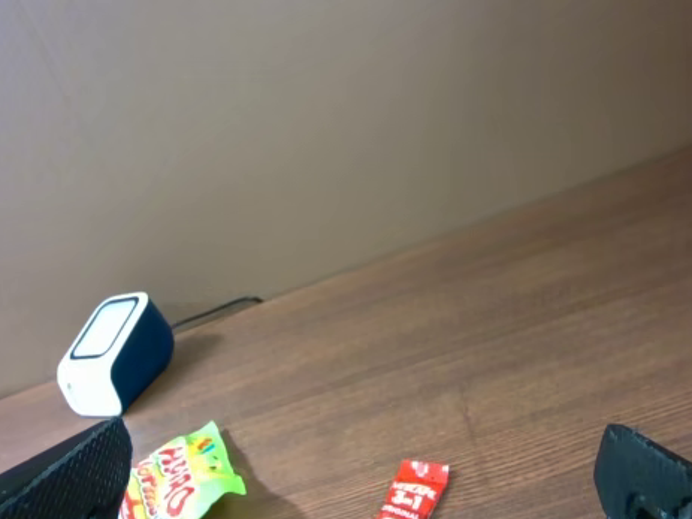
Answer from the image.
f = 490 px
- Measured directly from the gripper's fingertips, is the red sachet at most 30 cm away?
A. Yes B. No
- A. Yes
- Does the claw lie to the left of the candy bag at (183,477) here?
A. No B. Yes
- A. No
